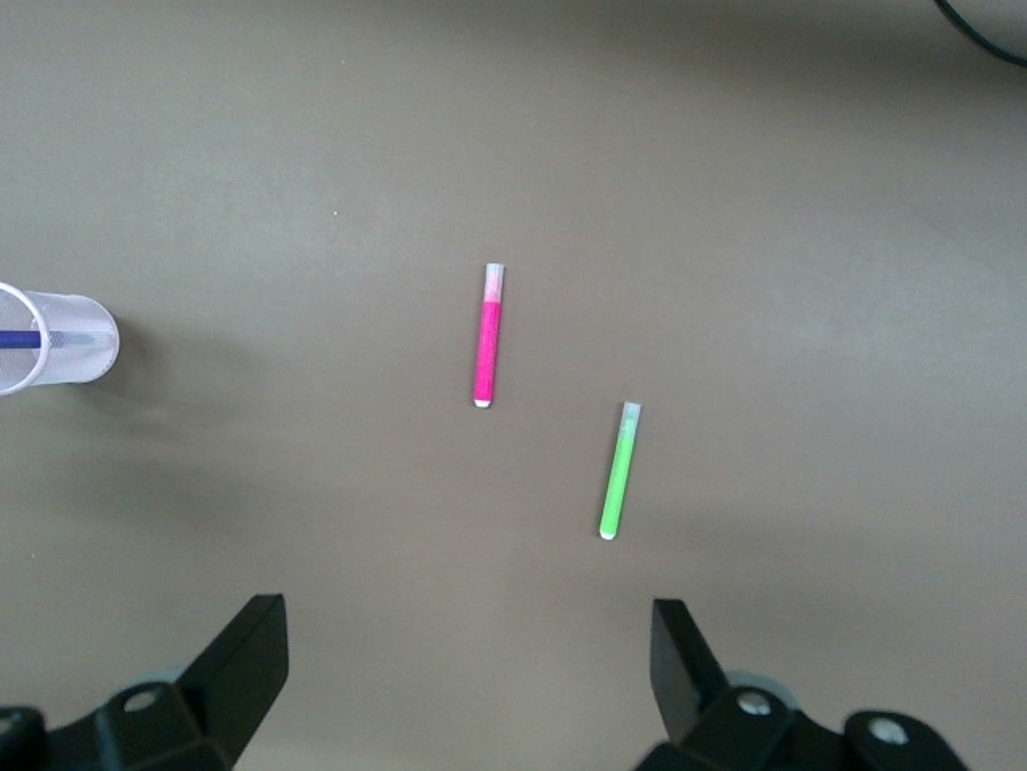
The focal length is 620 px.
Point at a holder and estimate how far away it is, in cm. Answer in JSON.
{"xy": [73, 344], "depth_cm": 51.2}
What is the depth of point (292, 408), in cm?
58.9
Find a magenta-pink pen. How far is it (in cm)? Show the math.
Position in the image: (490, 336)
Edges: (482, 407), (495, 263)
Size in the image = sqrt((495 - 482)^2 + (407 - 263)^2) = 145 px
True size ≈ 13.4 cm
Distance from the camera = focal length * true size / size in the image = 620 * 13.4 / 145 = 57.3 cm
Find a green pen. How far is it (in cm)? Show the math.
Position in the image: (618, 469)
Edges: (606, 539), (634, 404)
Size in the image = sqrt((634 - 606)^2 + (539 - 404)^2) = 138 px
True size ≈ 13.2 cm
Distance from the camera = focal length * true size / size in the image = 620 * 13.2 / 138 = 59.3 cm
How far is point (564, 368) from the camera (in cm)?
58.9
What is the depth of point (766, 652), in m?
0.61
